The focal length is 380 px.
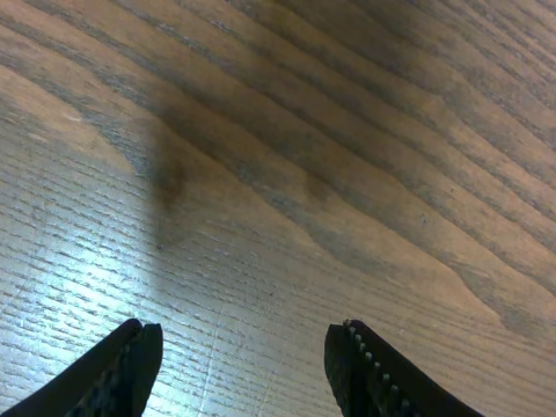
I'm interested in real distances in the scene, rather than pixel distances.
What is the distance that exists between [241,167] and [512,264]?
119 mm

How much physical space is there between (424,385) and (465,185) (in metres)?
0.104

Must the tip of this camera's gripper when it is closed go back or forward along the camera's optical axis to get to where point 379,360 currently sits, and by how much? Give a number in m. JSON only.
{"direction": "back", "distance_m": 0.019}

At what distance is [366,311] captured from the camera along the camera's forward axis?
0.151m

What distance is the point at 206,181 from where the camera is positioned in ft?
0.422

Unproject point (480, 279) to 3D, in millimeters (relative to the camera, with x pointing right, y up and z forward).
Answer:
(82, -29, 160)

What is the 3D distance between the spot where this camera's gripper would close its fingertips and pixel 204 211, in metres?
0.051

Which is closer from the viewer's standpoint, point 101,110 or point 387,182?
point 101,110

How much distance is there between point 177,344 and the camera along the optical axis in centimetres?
13.6

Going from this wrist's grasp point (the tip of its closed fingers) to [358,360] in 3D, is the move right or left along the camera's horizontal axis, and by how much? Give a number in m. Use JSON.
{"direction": "right", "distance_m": 0.027}

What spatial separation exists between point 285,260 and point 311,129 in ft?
0.158

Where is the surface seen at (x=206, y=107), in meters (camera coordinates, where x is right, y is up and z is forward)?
(-0.024, 0.034, 0.124)

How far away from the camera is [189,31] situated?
119mm

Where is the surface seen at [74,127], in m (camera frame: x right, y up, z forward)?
(-0.066, 0.026, 0.116)

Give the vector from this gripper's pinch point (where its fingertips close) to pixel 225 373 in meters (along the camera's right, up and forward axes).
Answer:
(-0.011, -0.030, 0.048)

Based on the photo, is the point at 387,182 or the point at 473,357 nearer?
the point at 387,182

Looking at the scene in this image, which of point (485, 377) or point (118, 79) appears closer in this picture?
point (118, 79)

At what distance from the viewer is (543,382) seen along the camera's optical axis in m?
0.177

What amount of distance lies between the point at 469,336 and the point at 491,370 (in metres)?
0.021

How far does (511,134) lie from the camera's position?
0.152m

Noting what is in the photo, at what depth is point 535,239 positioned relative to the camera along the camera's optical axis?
0.162 metres

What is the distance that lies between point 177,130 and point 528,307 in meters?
0.161

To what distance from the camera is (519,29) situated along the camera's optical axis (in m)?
0.145

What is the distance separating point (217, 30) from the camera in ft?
0.397

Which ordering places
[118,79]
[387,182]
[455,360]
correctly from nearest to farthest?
[118,79] → [387,182] → [455,360]

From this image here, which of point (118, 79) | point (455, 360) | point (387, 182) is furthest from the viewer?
point (455, 360)

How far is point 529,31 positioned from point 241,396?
175 millimetres
